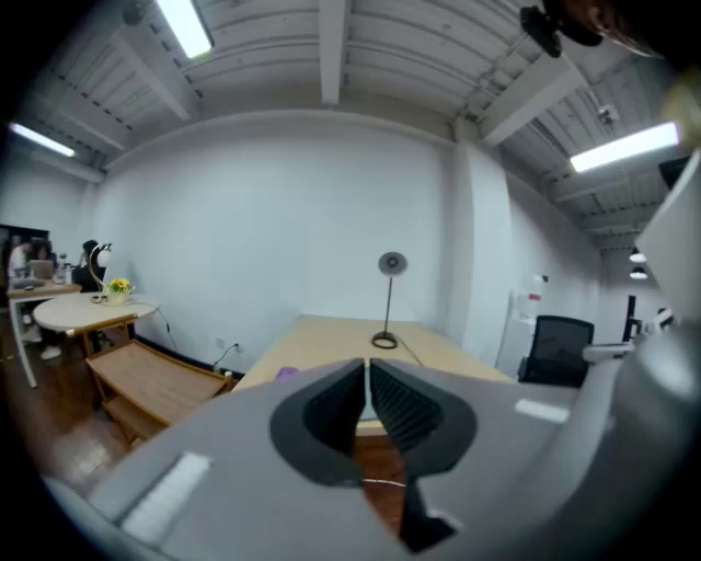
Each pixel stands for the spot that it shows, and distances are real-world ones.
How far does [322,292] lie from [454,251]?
112.3 centimetres

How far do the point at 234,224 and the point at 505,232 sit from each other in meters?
2.189

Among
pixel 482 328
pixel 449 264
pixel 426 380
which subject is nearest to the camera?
pixel 426 380

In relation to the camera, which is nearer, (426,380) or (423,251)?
(426,380)

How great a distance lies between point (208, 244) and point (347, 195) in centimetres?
117.2

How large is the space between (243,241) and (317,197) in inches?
25.32

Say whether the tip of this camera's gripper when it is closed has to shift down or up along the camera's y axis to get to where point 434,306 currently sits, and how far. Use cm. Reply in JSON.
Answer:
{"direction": "down", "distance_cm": 17.4}

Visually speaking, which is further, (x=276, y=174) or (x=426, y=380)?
(x=276, y=174)

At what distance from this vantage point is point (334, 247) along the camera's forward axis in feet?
3.841

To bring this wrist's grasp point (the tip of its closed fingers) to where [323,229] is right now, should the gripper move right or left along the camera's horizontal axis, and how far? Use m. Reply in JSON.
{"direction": "left", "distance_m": 0.241}

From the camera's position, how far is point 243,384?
381mm

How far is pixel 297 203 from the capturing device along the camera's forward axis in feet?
3.675

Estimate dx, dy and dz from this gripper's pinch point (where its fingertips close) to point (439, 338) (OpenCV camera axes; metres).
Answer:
(0.545, 0.339, 0.872)

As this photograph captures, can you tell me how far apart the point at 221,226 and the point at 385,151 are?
57.52 inches

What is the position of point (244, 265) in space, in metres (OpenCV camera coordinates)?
(-0.826, -0.096, 1.089)

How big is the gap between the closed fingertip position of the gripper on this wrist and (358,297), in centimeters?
109.2

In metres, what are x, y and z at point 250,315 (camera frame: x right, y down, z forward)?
(-0.793, 0.274, 1.100)

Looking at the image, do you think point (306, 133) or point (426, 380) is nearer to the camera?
point (426, 380)

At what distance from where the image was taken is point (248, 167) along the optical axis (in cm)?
104.3

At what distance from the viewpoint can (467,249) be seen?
1119 mm

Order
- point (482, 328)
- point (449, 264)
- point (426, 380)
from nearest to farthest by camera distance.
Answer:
point (426, 380)
point (482, 328)
point (449, 264)

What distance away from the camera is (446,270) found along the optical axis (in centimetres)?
127.5

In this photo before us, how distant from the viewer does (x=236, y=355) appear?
3.547 feet

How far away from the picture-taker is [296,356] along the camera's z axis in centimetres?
60.6

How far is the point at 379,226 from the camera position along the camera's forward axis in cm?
120.4

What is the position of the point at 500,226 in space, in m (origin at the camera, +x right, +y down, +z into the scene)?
(1.198, -0.436, 1.075)

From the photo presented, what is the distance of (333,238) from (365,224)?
260 mm
